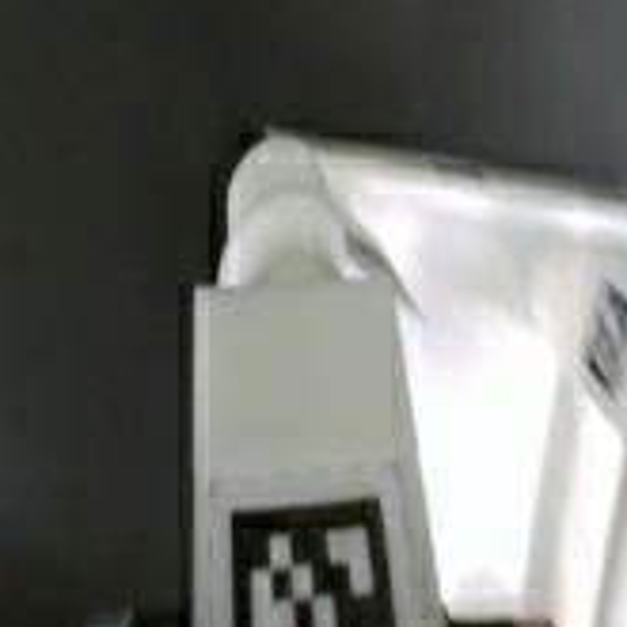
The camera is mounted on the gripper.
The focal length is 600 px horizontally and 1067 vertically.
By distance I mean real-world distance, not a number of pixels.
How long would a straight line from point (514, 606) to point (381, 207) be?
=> around 14.0cm
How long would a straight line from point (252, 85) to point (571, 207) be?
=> around 14.2cm
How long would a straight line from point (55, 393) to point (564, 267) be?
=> around 23.1cm
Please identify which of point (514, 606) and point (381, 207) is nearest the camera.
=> point (381, 207)
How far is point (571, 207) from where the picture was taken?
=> around 27.2cm
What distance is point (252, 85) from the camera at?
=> around 25.5cm
